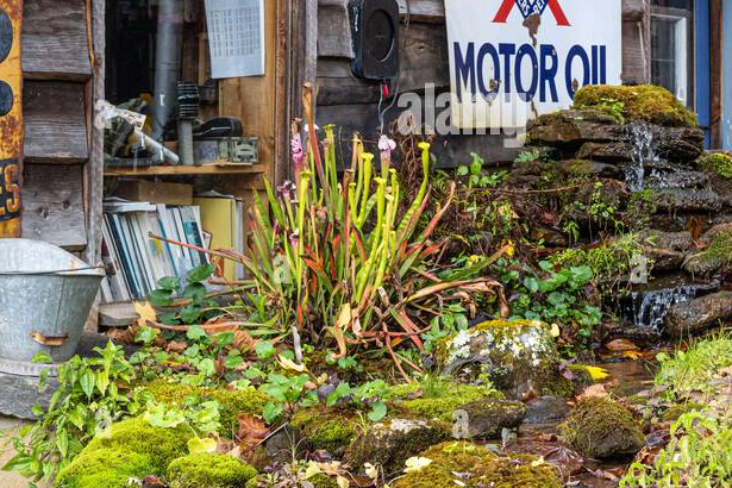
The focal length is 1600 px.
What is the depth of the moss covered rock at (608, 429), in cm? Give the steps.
Edge pixels: (563, 431), (644, 431)
Physical size ~ 23.0 cm
Apparent size = 644 - 563 = 81 px
Depth = focal length * physical size / apparent size = 1600 * 23.0 / 81 = 454.3 cm
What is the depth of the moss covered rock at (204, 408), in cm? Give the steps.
Edge pixels: (141, 404), (263, 413)
Physical size ~ 38.6 cm
Apparent size = sqrt((263 - 141)**2 + (413 - 404)**2) = 122 px
Depth = focal length * physical size / apparent size = 1600 * 38.6 / 122 = 506.2 cm
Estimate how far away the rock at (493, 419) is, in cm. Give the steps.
Edge pixels: (452, 419), (524, 419)
Physical size ~ 21.5 cm
Apparent size = 524 - 452 = 72 px
Depth = focal length * physical size / apparent size = 1600 * 21.5 / 72 = 477.8 cm
